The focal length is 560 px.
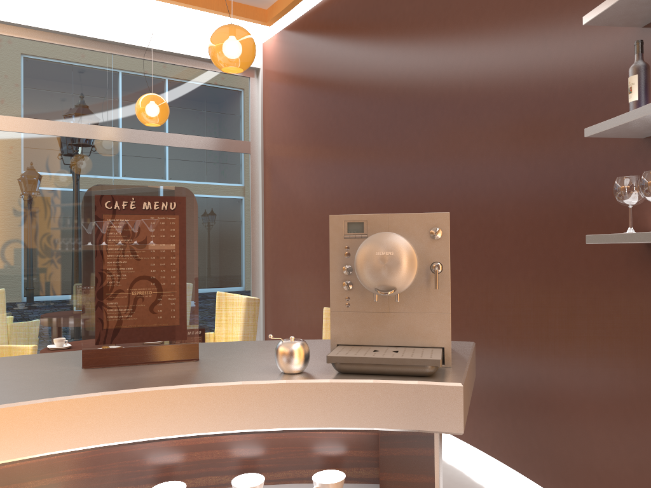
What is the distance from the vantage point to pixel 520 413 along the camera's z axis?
314cm

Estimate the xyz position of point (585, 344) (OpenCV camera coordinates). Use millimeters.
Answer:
(1215, 467, 2632)

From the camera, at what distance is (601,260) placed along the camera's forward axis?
252cm

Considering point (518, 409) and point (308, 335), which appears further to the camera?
point (308, 335)

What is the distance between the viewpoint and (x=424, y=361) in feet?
3.68

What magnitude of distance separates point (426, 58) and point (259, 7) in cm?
279

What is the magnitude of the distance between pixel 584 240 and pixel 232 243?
14.7 ft

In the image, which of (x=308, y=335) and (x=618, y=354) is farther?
(x=308, y=335)

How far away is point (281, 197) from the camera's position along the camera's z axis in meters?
6.23

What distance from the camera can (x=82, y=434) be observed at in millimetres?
1023

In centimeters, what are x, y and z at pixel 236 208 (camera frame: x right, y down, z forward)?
(-103, -41, 652)

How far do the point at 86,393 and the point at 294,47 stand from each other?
5480mm

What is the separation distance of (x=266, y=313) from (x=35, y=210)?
2647mm

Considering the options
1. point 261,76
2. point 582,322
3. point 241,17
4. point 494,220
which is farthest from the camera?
point 261,76

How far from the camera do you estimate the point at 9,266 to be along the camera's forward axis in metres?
5.27

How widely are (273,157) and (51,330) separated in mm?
2905

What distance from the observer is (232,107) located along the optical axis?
651 centimetres

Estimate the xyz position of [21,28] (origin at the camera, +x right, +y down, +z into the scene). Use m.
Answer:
(-2.88, -2.05, 5.35)

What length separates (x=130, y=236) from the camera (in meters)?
1.31

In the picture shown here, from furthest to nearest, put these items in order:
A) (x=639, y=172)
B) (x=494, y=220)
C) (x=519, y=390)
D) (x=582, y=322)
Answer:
(x=494, y=220) > (x=519, y=390) > (x=582, y=322) > (x=639, y=172)

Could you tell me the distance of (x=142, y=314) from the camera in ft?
4.31

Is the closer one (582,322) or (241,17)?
(582,322)

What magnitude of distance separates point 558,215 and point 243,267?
4.31 metres
